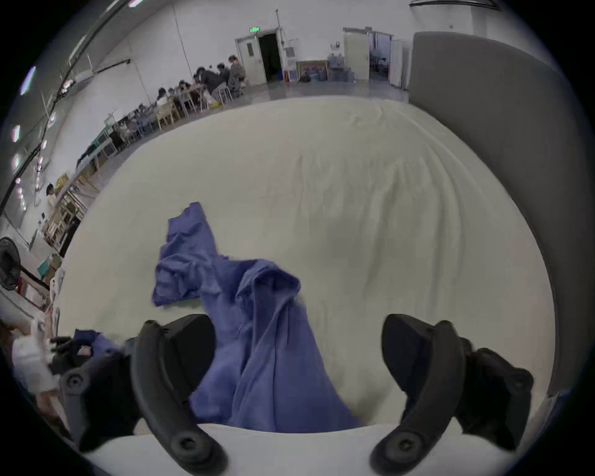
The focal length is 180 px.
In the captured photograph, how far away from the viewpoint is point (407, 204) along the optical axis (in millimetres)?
268

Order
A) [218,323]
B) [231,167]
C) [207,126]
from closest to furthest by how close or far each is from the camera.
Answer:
[218,323]
[231,167]
[207,126]

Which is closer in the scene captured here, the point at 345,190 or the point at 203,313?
the point at 203,313

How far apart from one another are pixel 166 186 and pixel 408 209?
0.591 m

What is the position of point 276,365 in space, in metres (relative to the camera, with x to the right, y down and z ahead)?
(-0.023, 0.139, 0.160)

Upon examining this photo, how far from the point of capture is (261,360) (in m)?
0.162

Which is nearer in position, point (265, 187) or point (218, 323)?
point (218, 323)

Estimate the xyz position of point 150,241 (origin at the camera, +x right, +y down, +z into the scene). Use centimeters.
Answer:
(-31.2, 0.6, 29.0)

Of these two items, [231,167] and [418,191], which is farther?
[231,167]

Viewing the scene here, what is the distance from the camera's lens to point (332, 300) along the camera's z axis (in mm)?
198

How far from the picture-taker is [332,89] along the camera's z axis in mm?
3266

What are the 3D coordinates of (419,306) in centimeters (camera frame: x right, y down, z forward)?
(15.3, 8.6, 17.6)

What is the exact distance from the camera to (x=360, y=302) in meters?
0.193

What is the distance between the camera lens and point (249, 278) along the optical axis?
20.3 centimetres

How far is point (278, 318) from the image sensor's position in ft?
0.602

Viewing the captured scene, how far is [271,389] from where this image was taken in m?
0.142

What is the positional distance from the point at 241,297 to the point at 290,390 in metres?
0.123

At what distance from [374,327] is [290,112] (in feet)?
2.460

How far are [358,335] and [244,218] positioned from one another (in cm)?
24.3

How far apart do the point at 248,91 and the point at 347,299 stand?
6.176 m

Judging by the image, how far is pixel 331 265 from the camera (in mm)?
224

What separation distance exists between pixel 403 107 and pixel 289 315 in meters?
1.017

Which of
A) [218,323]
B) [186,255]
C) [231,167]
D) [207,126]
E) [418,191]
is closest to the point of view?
[218,323]
